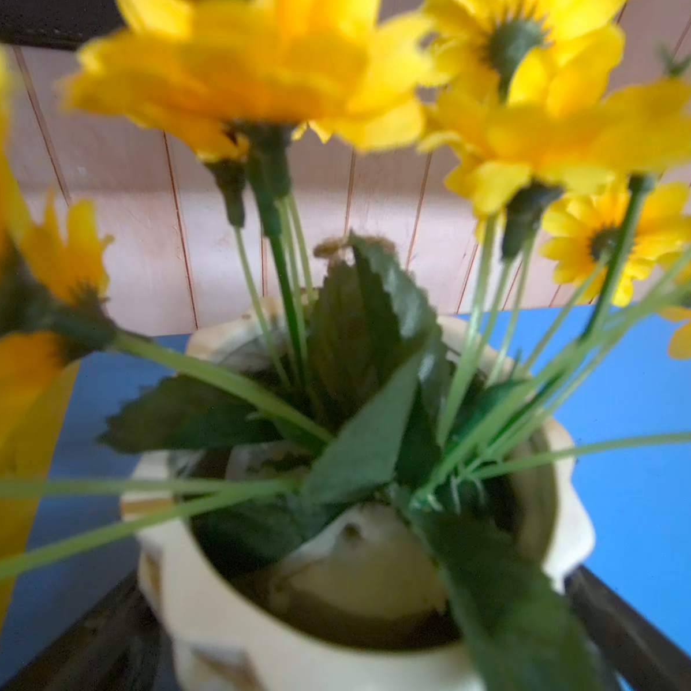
Say whether the white ribbed pot located at [236, 649] is less than 2.6 cm from the pincer tips. -> no
